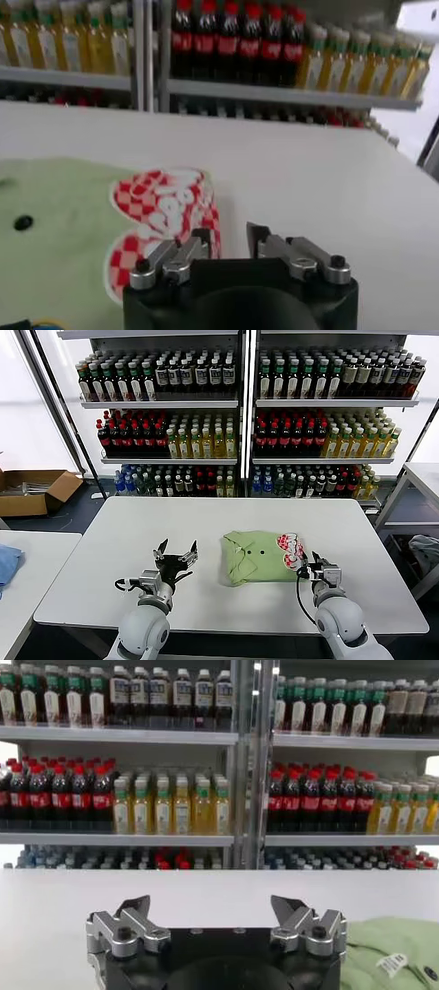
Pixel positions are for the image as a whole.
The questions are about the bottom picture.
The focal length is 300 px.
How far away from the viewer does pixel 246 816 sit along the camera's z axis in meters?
0.99

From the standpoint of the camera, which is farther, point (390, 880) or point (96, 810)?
point (96, 810)

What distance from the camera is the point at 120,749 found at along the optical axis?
50.05 inches

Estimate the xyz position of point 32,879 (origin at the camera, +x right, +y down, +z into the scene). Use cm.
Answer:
(-33.8, 9.8, 50.2)

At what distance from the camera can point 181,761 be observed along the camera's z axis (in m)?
1.34

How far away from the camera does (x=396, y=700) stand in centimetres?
111.4

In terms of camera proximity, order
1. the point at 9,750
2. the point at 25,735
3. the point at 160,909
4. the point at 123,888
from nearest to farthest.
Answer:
the point at 160,909 → the point at 123,888 → the point at 25,735 → the point at 9,750

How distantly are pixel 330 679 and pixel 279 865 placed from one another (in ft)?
2.81

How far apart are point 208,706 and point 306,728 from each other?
36.7 centimetres

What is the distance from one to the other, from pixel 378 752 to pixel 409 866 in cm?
57.2

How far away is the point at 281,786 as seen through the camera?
42.82 inches

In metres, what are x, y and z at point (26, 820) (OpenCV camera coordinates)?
(-0.682, -0.015, 0.980)

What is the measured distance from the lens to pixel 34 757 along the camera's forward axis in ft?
4.05

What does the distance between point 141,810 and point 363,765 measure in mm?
1094

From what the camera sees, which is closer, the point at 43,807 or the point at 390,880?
the point at 390,880

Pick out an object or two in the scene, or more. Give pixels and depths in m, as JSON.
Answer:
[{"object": "shirt", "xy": [417, 953], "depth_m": 0.350}]

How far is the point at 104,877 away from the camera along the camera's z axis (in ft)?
1.74

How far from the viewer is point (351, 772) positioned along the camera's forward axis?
1155mm
